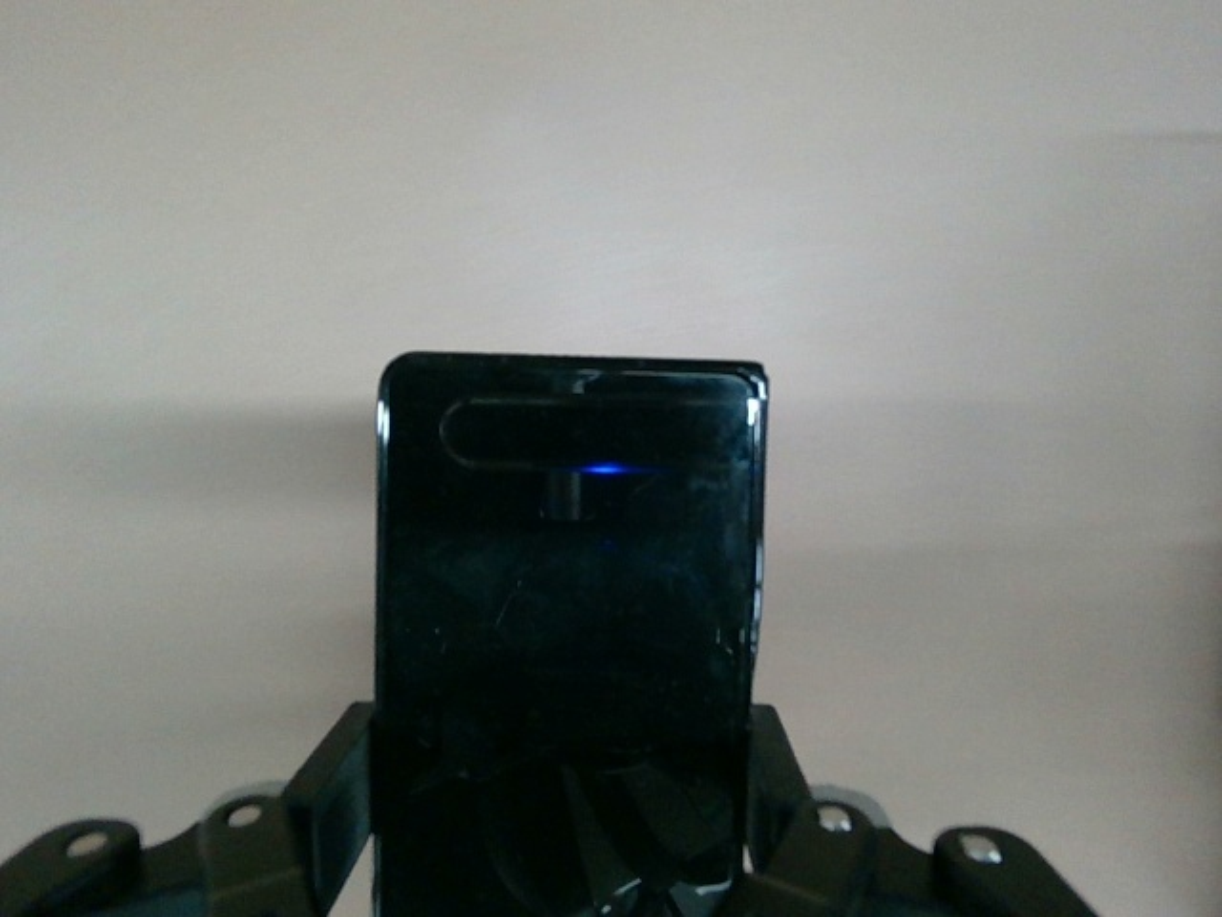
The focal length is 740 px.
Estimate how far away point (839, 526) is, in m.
0.27
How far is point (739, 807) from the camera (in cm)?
13.4
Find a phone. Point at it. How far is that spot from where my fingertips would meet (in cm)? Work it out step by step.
Where the fingertips would meet: pixel (567, 730), depth ≈ 16.4 cm
Phone: pixel (569, 501), depth ≈ 12.8 cm
Forward = object depth - fingertip depth = 12.8 - 16.4 = -3.6 cm
Right of the fingertips ≈ 0.3 cm
Down from the fingertips ≈ -5.3 cm
Distance = sqrt(forward^2 + right^2 + down^2) = sqrt((-3.6)^2 + 0.3^2 + (-5.3)^2) = 6.4 cm
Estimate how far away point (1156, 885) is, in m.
0.30
